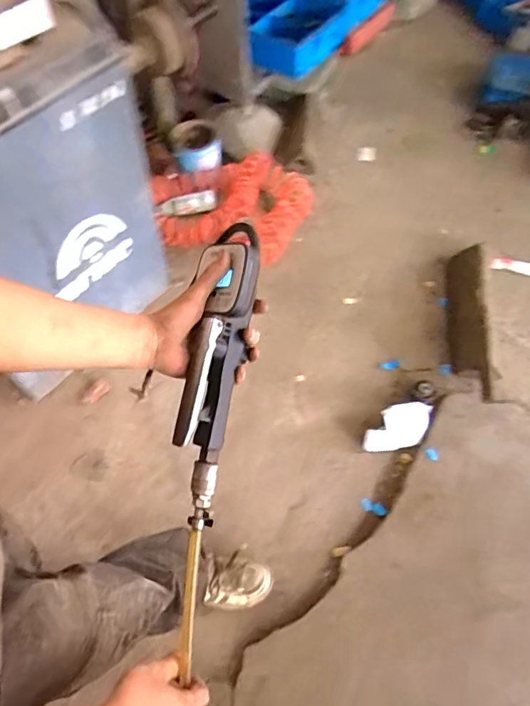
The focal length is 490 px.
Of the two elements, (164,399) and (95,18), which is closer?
(95,18)

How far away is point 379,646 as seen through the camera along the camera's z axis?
3.616 ft

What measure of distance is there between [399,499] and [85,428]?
0.831 metres

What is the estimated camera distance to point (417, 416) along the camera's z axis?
4.479 feet

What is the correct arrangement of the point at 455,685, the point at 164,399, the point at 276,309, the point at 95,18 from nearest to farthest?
the point at 95,18 → the point at 455,685 → the point at 164,399 → the point at 276,309

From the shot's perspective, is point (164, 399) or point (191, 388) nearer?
point (191, 388)

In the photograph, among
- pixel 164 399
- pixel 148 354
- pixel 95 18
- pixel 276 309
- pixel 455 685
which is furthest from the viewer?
pixel 276 309

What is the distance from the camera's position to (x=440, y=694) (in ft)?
3.472

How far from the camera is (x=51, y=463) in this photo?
1.248 metres

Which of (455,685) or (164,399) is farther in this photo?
(164,399)

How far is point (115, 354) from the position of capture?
1.557ft

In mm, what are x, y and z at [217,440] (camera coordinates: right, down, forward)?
(-54, 98, 543)

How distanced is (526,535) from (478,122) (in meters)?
1.744

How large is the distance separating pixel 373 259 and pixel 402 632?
105.4 cm

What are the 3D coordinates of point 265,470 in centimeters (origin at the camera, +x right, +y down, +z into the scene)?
(-0.3, 30.9, 129.3)

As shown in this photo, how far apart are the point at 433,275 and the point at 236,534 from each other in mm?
1027

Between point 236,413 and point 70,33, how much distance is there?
94.1cm

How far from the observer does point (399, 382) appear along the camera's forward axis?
1459 millimetres

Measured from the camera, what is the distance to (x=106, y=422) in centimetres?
130.8

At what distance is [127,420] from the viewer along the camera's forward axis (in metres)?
1.310

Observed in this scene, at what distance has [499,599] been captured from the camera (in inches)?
44.77

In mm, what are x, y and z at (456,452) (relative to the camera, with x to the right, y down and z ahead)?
(488, 262, 1333)

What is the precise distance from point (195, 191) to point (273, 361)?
67.3 cm
